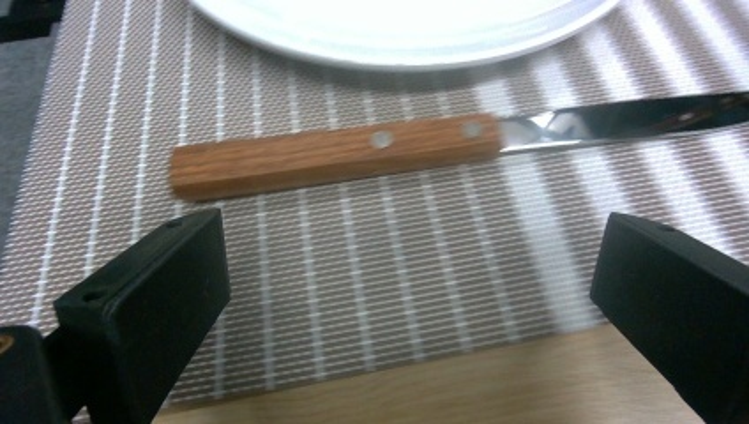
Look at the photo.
[request] Which half of the photo could you skip when looking for the wooden handle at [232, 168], left or right?
[reply] right
[request] Which half, bottom or top, does the wooden handle occupy after the frame is given a three-quarter turn clockwise?
[reply] bottom
